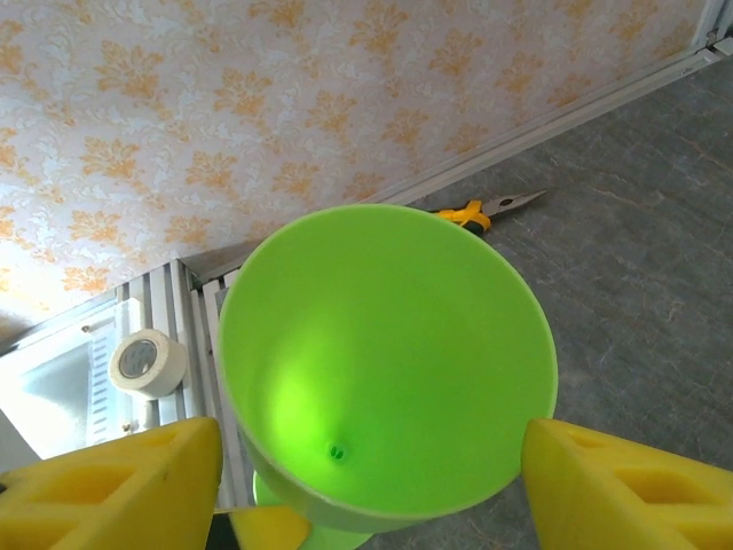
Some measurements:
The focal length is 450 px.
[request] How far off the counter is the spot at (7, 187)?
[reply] 18 centimeters
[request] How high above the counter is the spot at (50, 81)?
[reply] 24 centimeters
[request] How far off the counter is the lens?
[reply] 40 centimeters
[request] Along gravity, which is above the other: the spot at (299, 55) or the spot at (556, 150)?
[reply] The spot at (299, 55)
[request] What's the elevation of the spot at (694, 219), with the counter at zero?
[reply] 0 centimeters
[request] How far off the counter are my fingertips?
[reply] 30 centimeters
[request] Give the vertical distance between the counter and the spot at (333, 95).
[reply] 11 centimeters
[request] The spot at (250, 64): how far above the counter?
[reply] 18 centimeters
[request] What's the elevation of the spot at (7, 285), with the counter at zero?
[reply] 8 centimeters
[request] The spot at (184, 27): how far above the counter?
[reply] 23 centimeters
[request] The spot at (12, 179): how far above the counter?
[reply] 18 centimeters
